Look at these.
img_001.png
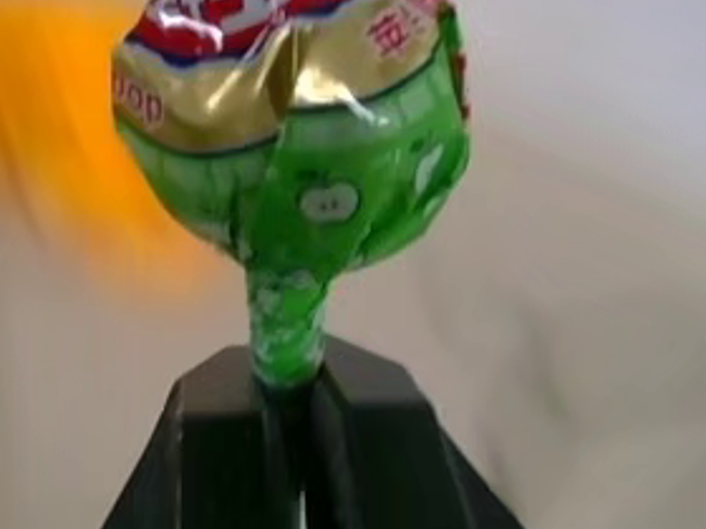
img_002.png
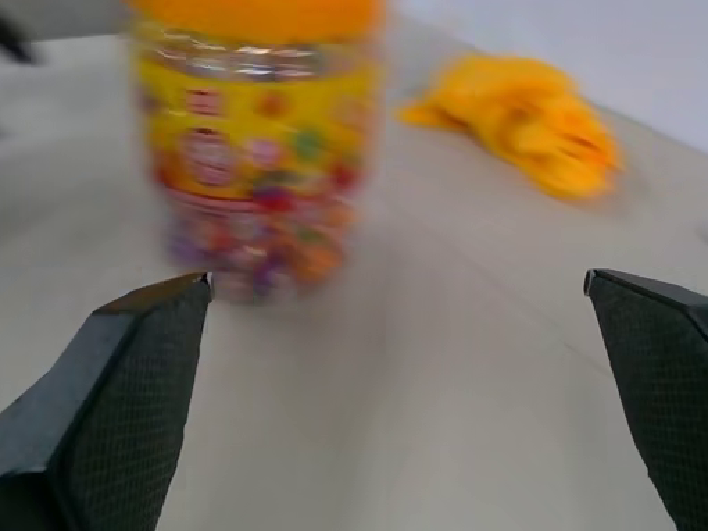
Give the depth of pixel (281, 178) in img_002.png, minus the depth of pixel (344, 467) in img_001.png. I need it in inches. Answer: 9.1 in
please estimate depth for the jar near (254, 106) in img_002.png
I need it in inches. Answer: about 10.8 in
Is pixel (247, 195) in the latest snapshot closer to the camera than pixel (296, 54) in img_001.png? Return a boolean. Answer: false
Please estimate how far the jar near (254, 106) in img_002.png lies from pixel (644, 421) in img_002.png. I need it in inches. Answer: about 9.3 in
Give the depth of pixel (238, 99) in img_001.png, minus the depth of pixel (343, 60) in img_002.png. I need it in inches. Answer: -7.9 in
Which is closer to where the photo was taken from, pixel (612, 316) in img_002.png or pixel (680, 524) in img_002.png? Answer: pixel (680, 524) in img_002.png
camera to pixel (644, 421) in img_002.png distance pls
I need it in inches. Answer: about 3.2 in
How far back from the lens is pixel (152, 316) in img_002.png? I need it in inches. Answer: about 3.0 in
